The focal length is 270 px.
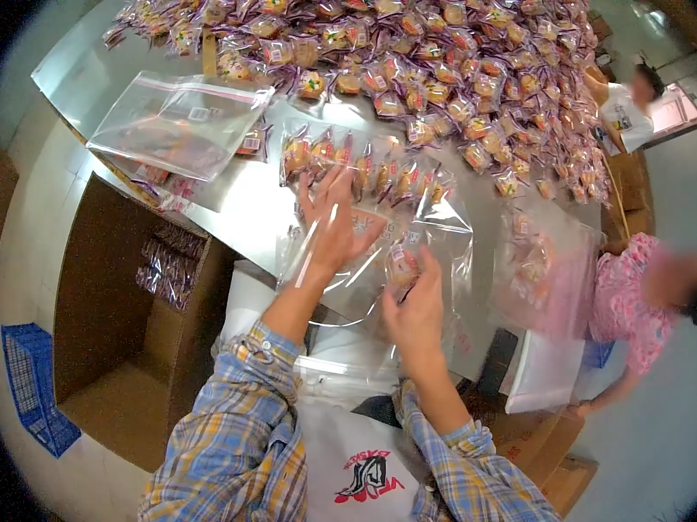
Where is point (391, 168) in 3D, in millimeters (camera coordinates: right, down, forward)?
(73, -159, 439)

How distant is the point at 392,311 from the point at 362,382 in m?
0.206

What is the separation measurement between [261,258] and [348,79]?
0.393 meters

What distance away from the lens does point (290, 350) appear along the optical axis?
13.63 inches

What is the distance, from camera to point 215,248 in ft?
1.613

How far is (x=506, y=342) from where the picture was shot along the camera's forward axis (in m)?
0.544

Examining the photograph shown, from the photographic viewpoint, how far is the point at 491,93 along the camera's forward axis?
19.31 inches

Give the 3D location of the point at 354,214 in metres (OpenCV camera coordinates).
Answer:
(0.010, -0.083, 0.473)

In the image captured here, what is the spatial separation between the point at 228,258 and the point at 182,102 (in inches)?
13.48

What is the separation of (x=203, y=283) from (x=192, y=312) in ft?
0.248

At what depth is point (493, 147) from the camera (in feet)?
1.814

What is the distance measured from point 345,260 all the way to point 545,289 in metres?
0.599

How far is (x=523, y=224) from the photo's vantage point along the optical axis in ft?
1.826

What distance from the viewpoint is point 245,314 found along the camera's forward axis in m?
0.491

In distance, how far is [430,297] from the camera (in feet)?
1.070

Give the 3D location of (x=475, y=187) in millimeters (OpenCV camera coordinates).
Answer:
(297, -174, 566)

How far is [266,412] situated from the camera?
10.77 inches
